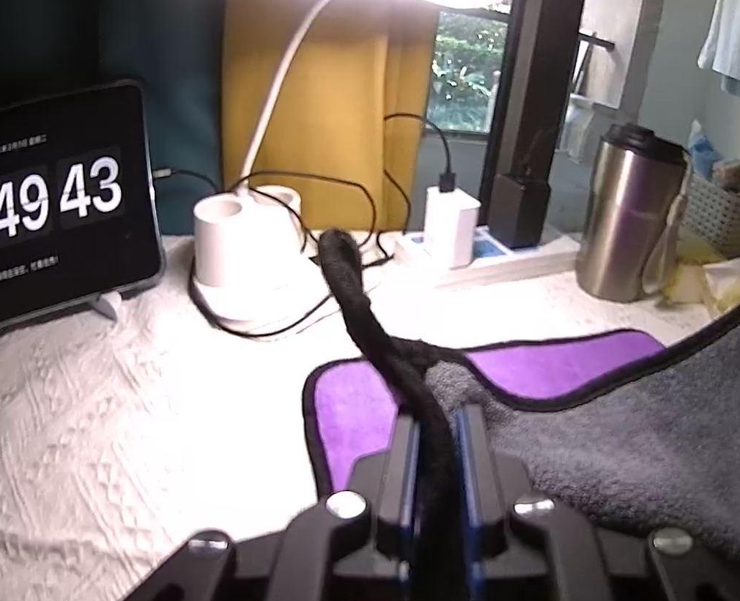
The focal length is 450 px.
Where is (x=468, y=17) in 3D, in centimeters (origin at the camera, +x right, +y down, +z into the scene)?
(42.5, -136.6, 181.2)

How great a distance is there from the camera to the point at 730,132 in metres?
1.683

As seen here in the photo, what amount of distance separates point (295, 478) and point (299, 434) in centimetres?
3.0

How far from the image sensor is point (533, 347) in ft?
1.058

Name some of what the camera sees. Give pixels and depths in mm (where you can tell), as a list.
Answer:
- tablet clock (32, 213)
- towel (681, 458): 142 mm
- white textured tablecloth (72, 436): 223 mm
- lit white desk lamp (241, 246): 340 mm

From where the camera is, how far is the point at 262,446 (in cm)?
23.9

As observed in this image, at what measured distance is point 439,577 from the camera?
0.094 metres

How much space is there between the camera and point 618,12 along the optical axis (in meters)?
1.707

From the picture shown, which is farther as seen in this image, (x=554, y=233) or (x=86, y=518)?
(x=554, y=233)

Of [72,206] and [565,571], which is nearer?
[565,571]

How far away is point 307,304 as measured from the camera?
35.0 cm

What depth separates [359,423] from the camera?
255mm

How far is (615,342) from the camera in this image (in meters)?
0.329

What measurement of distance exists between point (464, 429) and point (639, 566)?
2.16 inches

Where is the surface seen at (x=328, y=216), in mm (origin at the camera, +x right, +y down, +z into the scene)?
(-39, -78, 413)

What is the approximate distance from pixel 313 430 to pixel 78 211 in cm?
26.5

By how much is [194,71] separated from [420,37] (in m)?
0.197

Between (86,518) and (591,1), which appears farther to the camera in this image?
(591,1)
